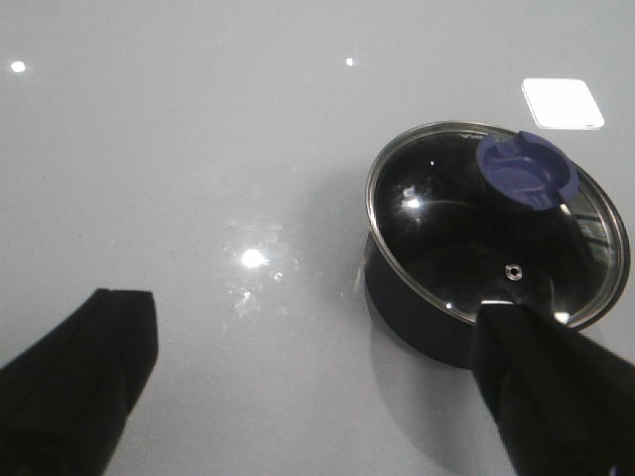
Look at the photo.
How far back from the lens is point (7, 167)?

Roughly 43.8 cm

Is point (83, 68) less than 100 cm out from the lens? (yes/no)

Yes

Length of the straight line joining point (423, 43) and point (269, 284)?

Roughly 36.0 cm

